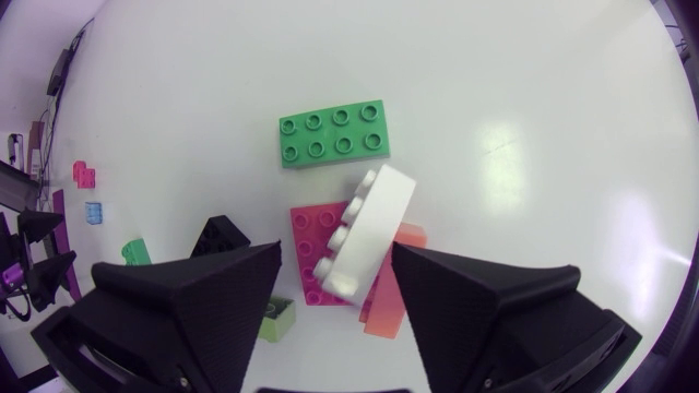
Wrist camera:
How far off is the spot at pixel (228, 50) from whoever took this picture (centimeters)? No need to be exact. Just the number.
18
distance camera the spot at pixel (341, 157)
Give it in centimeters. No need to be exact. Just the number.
14
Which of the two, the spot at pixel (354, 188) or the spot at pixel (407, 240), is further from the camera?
spot at pixel (354, 188)
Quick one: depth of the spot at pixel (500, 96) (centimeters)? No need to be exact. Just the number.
13
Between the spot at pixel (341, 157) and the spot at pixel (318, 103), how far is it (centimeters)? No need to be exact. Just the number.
5
